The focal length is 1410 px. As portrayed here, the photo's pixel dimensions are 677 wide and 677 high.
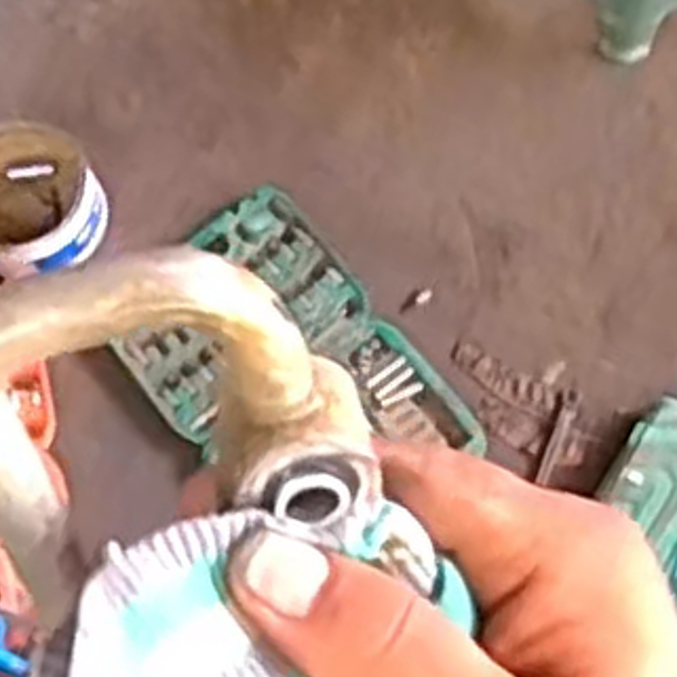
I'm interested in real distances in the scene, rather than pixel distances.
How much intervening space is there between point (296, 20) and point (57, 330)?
1.458 m

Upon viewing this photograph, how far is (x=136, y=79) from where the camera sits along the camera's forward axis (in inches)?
65.61

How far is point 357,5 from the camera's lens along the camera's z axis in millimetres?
1669

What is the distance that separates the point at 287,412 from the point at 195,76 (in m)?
1.435

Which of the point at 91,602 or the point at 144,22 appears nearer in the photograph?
the point at 91,602

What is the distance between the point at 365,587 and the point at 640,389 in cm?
125.9

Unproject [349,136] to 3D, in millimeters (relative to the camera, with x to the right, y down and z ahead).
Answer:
(13, -234, 1626)

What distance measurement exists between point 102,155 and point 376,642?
4.654 feet

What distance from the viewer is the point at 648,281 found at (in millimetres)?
1518

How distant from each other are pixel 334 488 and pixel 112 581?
0.152 feet

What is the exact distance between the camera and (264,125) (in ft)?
5.380

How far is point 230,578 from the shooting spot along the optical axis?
283 mm

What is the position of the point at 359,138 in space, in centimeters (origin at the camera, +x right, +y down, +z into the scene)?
(2.5, -23.1, 162.5)

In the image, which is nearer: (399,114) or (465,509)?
(465,509)

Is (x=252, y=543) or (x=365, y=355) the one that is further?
(x=365, y=355)

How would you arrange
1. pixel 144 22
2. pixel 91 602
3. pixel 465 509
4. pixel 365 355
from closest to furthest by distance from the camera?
1. pixel 91 602
2. pixel 465 509
3. pixel 365 355
4. pixel 144 22

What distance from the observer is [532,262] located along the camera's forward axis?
1549 millimetres

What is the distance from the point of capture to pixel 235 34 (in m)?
1.670

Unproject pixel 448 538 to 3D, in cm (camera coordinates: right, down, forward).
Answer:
(2.3, 4.2, 29.4)

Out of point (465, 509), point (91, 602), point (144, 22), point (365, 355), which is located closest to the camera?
point (91, 602)

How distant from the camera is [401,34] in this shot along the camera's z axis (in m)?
1.660

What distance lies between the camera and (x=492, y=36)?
1.642m

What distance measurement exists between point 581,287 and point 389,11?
41.4cm
